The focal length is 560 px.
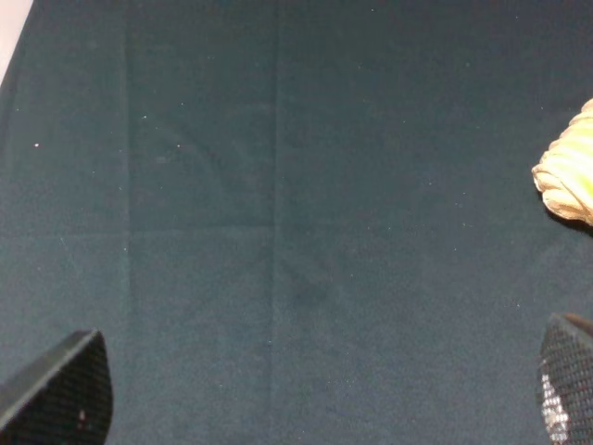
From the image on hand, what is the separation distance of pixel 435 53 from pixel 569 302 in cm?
23.9

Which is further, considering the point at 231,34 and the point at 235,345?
the point at 231,34

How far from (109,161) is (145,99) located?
0.218 ft

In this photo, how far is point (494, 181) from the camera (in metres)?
0.42

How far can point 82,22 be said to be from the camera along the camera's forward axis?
518mm

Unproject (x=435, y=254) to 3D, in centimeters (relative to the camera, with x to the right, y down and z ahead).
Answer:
(9.7, 2.4, 39.0)

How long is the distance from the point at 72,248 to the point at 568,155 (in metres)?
0.35

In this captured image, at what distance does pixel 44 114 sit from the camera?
46.1cm

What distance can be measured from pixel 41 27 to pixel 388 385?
1.420 feet

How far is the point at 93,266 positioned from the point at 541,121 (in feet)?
1.17

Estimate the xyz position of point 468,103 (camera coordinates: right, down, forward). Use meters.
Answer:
(0.140, -0.095, 0.461)

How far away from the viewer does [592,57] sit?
0.48 metres

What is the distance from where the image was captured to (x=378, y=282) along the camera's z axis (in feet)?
1.24

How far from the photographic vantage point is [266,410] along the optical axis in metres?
0.34

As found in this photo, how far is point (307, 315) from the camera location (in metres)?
0.37

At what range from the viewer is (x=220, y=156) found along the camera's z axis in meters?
0.44

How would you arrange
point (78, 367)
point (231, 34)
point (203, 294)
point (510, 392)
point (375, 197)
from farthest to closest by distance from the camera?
1. point (231, 34)
2. point (375, 197)
3. point (203, 294)
4. point (510, 392)
5. point (78, 367)

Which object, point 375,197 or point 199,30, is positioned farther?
point 199,30

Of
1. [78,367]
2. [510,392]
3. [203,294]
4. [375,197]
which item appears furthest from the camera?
[375,197]

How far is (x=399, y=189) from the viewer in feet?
1.37

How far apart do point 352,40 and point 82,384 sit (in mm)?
452

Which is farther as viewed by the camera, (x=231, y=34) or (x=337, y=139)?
(x=231, y=34)

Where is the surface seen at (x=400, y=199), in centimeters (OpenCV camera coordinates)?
(7.7, -1.5, 41.3)
